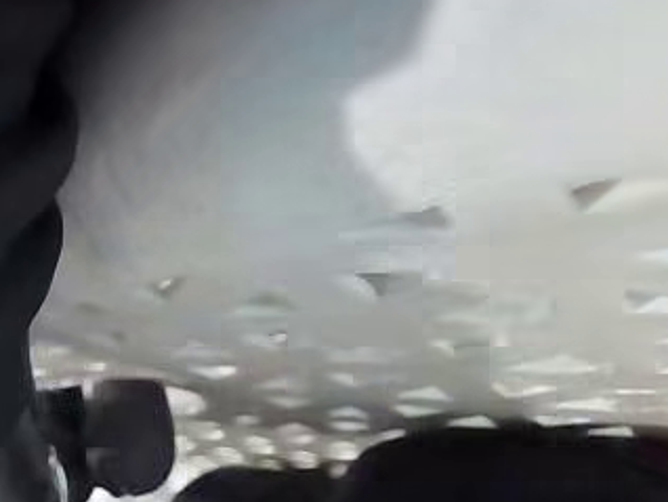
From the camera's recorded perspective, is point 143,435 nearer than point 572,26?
No

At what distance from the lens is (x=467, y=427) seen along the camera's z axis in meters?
0.13

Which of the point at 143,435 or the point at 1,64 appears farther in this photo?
the point at 143,435

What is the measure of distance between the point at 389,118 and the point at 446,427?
0.264 feet

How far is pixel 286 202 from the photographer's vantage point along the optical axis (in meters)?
0.08

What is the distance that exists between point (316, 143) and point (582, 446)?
9.0 centimetres

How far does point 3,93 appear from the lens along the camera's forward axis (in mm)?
53

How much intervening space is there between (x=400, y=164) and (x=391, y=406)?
68 millimetres

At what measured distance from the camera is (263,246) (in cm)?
8.7

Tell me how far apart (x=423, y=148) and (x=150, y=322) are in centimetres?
5.2

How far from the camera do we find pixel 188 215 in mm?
81

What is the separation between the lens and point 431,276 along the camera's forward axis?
0.09m

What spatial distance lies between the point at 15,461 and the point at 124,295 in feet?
0.10

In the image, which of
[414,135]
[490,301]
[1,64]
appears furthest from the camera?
[490,301]

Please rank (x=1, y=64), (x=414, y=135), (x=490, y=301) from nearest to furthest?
(x=1, y=64)
(x=414, y=135)
(x=490, y=301)

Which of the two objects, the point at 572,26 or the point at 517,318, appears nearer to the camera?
the point at 572,26

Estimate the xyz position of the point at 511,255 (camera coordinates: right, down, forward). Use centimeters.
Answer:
(2.2, 0.1, 8.8)

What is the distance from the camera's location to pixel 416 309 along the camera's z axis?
3.88 inches

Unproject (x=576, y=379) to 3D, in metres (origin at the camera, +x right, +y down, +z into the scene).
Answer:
(0.040, 0.022, 0.115)

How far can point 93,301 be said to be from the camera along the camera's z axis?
0.09 m

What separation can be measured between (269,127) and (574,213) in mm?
38

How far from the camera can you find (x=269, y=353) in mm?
112

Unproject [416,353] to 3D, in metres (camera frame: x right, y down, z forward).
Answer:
(0.014, 0.017, 0.110)
